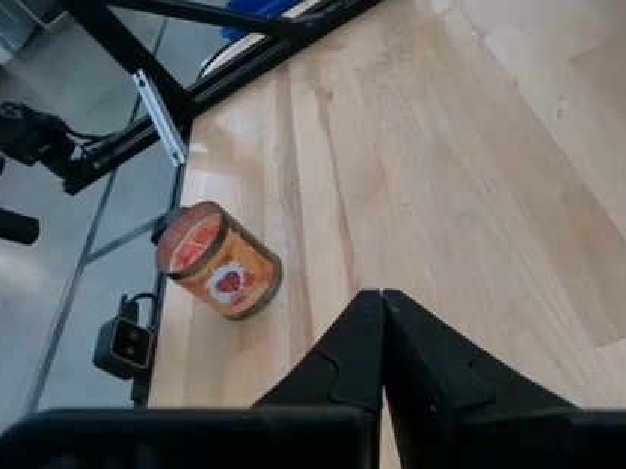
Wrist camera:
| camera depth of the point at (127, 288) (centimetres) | 226.6 |
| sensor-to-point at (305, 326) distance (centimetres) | 41.5 |
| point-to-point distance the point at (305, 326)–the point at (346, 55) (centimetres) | 39.4 |
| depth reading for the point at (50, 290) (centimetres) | 268.6 |
